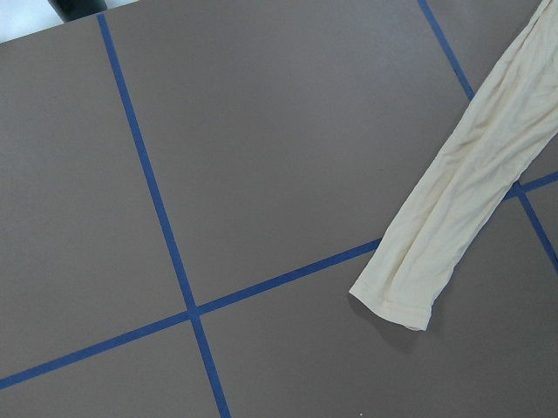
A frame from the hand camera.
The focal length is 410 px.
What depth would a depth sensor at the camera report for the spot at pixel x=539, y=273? 455 millimetres
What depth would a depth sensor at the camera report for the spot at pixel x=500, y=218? 469 millimetres
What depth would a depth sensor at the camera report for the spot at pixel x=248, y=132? 486 millimetres
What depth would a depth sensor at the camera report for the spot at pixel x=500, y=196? 468 millimetres
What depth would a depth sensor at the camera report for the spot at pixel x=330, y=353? 433 millimetres
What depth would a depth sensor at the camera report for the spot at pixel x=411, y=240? 454 millimetres
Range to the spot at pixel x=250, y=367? 429 millimetres
